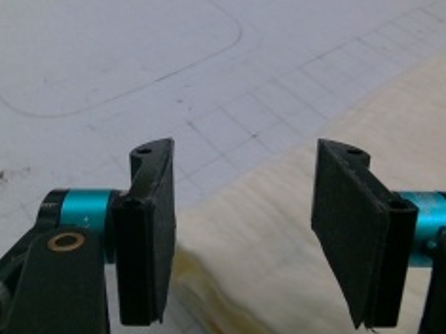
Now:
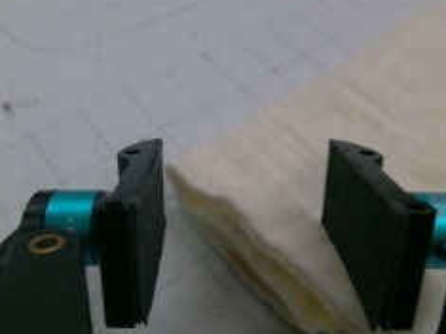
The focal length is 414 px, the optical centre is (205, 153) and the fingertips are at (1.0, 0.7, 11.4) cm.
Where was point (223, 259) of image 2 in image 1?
[204, 330]
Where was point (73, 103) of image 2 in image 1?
[64, 171]
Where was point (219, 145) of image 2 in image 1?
[200, 208]
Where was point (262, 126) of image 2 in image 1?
[241, 190]
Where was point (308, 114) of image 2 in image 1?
[280, 179]
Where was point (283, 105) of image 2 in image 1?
[260, 171]
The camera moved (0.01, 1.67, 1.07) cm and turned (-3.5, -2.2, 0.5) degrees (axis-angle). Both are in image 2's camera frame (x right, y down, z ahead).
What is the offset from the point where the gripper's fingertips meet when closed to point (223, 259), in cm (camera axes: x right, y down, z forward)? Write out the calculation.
In image 1: (204, 330)
Lens distortion: small
With the camera's turn undone = (204, 330) rotated by (3.5, 2.2, -0.5) degrees = (221, 301)
Shift in y = 301 - 259 = 42 px
Pixels from centre = 301 - 153 = 148 px
Depth = (focal length * move down - pixels from centre * move ahead) / shift = (414 * 1.67 - 148 * 1.07) / 42 = (691.38 - 158.36) / 42 = 533.02 / 42 = 12.7 cm
Right of the camera = (x - centre x) * depth / focal length = (223 - 205) * 12.7 / 414 = 0.6 cm
Down from the camera = (y - centre y) * depth / focal length = (259 - 153) * 12.7 / 414 = 3.3 cm
From the fingertips = (right, down, depth) - fingertips = (0.6, 3.3, 12.7) - (1.0, 0.7, 11.4) = (-0.4, 2.6, 1.3) cm
Between the fingers? no
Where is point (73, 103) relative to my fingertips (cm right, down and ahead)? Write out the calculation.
In image 1: (64, 171)
Lens distortion: small
With the camera's turn undone = (64, 171) rotated by (3.5, 2.2, -0.5) degrees = (82, 147)
Shift in y = 147 - 103 = 44 px
Pixels from centre = 147 - 153 = -6 px
Depth = (focal length * move down - pixels from centre * move ahead) / shift = (414 * 1.67 - (-6) * 1.07) / 44 = (691.38 - (-6.42)) / 44 = 697.8 / 44 = 15.9 cm
Right of the camera = (x - centre x) * depth / focal length = (73 - 205) * 15.9 / 414 = -5.1 cm
Down from the camera = (y - centre y) * depth / focal length = (103 - 153) * 15.9 / 414 = -1.9 cm
From the fingertips = (right, down, depth) - fingertips = (-5.1, -1.9, 15.9) - (1.0, 0.7, 11.4) = (-6.1, -2.6, 4.5) cm
Between the fingers? no
